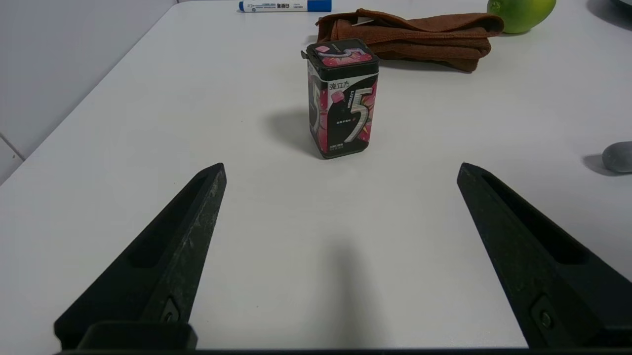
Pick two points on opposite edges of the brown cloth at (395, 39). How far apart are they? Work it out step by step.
True size ≈ 19.5 cm
Edge pixels: (318, 36), (489, 43)
Size in pixels = √((489 - 318)² + (43 - 36)²) = 171 px
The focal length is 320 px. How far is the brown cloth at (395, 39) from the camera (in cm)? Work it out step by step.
Depth = focal length × true size / size in pixels = 320 × 19.5 / 171 = 36.5 cm
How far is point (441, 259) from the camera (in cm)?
20.0
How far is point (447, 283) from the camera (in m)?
0.189
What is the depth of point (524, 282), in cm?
8.2
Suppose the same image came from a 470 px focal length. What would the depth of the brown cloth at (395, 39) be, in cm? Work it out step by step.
Depth = focal length × true size / size in pixels = 470 × 19.5 / 171 = 53.6 cm
